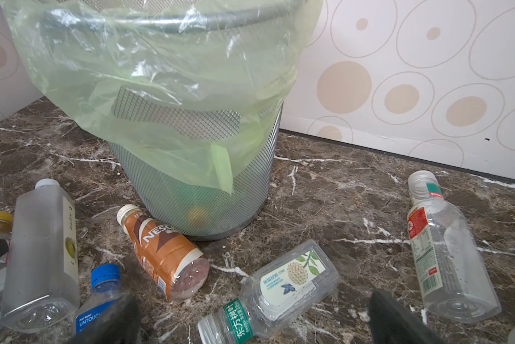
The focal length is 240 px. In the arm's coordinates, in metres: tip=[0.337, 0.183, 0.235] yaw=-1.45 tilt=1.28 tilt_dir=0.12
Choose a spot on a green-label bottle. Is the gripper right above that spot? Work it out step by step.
Green-label bottle: at (268, 297)
Spot straight below the gripper: below the picture
Gap right in the picture ≈ 0.019 m
Gap up in the picture ≈ 0.061 m
Picture right, in the arm's axes = (cos(yaw), sin(yaw)) = (cos(-1.45), sin(-1.45)) = (0.121, -0.993)
Picture up, in the arm's axes = (-sin(yaw), cos(yaw)) = (0.993, 0.121)
Move = gap right × picture right + gap up × picture up = 0.019 × (0.121, -0.993) + 0.061 × (0.993, 0.121) = (0.063, -0.011) m
New position = tip + move = (0.337, 0.183) + (0.063, -0.011) = (0.400, 0.172) m
Distance to move = √(0.063² + (-0.011)²) = 0.064 m
Lined up (within 0.02 m)? 0.064 ≥ 0.02, so no
